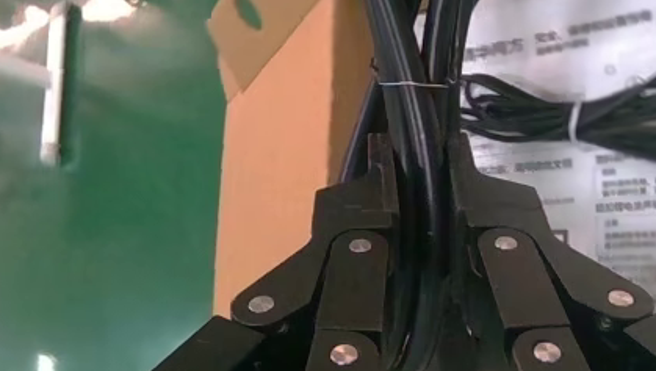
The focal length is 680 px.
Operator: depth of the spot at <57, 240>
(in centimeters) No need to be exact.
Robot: Its depth is about 178 cm.
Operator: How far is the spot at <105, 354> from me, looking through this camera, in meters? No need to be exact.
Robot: Maybe 1.61 m.
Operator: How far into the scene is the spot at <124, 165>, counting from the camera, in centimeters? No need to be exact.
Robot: Estimated at 168 cm.
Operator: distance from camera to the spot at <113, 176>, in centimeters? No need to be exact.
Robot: It's about 170 cm away.
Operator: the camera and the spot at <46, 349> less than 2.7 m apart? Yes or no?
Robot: yes
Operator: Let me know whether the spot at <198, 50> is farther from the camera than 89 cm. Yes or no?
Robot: yes
